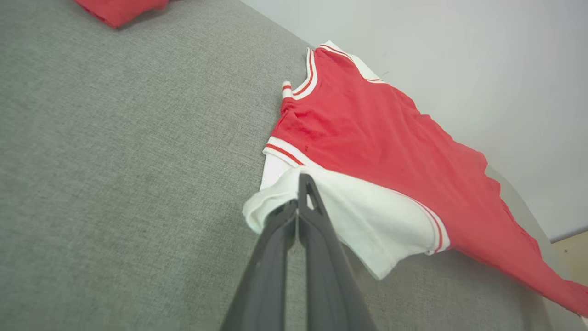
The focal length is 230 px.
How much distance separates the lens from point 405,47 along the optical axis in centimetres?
56.1

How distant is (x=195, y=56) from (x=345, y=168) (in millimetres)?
182

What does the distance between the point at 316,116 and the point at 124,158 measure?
17.4 cm

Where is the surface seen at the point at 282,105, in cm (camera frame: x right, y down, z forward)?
(-1.2, -7.1, 22.5)

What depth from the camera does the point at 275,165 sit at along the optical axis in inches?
7.30

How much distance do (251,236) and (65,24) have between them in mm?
231

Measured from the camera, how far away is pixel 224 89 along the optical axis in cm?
20.6

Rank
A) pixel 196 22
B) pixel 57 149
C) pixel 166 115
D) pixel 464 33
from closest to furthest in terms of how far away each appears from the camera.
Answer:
pixel 57 149 < pixel 166 115 < pixel 196 22 < pixel 464 33

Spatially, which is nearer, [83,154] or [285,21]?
[83,154]

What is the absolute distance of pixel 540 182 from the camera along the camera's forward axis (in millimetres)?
794

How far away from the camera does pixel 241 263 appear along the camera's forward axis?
0.460ft

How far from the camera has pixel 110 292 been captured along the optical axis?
0.105 meters

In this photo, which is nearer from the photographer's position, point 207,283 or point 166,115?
point 207,283

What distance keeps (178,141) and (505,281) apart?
0.380 meters

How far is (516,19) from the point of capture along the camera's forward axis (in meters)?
0.485

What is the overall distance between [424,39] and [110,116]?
67.2 centimetres

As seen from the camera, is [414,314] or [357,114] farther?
[357,114]

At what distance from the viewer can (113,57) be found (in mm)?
171

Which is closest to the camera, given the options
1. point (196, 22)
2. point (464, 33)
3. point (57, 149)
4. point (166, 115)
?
point (57, 149)

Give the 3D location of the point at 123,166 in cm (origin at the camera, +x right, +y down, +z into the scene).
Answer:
(-10.7, -0.6, 13.6)

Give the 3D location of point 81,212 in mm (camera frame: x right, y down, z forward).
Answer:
(-115, 19, 115)

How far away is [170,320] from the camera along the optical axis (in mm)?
112

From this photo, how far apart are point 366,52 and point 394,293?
1.938 ft
